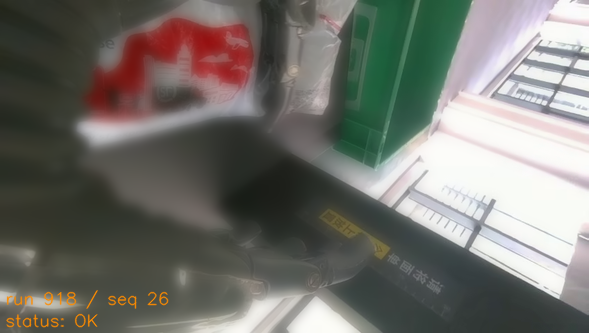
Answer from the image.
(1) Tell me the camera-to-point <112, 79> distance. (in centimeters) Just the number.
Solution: 16
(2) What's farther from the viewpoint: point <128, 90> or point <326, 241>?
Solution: point <326, 241>
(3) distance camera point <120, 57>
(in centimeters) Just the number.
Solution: 16
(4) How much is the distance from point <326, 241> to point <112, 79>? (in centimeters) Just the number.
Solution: 25
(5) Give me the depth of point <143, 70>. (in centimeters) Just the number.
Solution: 17
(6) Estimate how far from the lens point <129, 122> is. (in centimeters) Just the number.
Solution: 18
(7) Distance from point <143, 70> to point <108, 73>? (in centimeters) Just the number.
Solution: 2
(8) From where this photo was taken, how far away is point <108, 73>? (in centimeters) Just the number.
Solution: 16
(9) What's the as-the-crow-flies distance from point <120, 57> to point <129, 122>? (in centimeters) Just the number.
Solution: 4
